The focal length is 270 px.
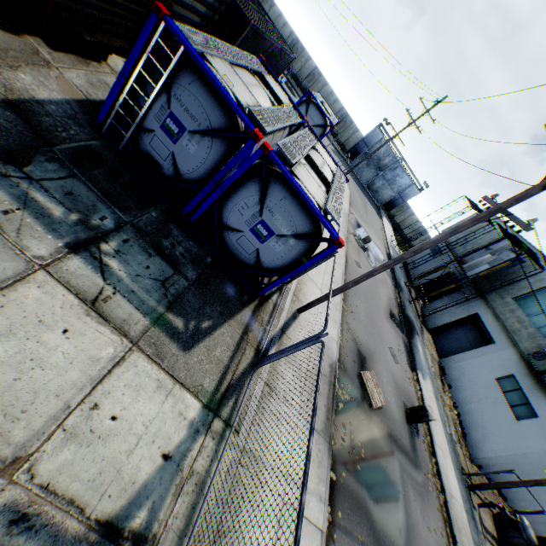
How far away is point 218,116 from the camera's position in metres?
5.91

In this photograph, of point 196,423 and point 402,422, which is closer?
point 196,423

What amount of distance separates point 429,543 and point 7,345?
12912mm

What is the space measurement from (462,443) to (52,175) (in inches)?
877

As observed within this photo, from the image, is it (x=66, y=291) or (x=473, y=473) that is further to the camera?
(x=473, y=473)

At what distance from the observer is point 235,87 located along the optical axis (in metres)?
6.34

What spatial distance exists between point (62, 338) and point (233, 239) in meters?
4.28

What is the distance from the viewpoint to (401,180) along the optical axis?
40.3 metres

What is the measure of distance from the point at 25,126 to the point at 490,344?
87.0ft

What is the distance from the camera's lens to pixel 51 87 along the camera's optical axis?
6203 mm

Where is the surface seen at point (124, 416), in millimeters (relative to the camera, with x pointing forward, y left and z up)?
(4191, 2286, -2207)

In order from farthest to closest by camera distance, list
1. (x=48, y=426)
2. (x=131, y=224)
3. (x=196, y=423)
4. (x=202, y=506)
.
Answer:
(x=131, y=224) > (x=196, y=423) > (x=202, y=506) > (x=48, y=426)

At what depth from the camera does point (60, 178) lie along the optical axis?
530 cm

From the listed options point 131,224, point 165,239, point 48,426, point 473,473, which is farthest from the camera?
point 473,473

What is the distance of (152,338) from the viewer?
512 cm

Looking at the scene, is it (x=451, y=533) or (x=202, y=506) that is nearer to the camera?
(x=202, y=506)

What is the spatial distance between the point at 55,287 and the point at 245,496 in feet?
16.1

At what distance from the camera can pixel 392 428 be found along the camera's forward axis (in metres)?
10.9

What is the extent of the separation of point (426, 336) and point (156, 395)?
23.6 m

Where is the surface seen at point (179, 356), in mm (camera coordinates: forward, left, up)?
(5359, 1834, -1633)

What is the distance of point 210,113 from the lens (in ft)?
19.4

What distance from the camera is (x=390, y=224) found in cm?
4112

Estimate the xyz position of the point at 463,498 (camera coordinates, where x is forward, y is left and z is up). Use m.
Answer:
(12.28, -8.58, -10.15)
